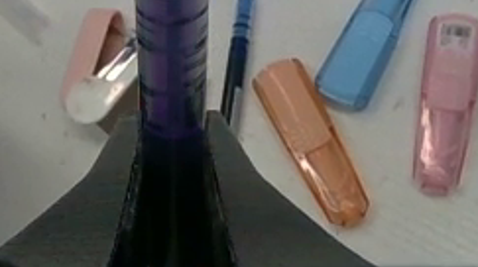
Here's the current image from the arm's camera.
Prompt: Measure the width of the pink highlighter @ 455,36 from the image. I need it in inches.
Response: around 0.9in

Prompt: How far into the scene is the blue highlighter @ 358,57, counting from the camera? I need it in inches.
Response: around 14.6in

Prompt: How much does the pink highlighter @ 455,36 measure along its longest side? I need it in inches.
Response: around 3.4in

